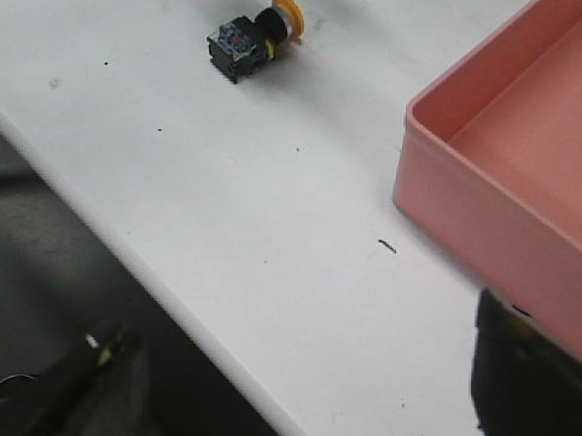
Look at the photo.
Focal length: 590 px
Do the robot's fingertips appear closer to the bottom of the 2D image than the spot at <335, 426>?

no

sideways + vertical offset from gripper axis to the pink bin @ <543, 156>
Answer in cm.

right by 18.5cm and down by 6.0cm

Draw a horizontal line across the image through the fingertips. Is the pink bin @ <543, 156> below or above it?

above

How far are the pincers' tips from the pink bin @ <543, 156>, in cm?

39.4cm

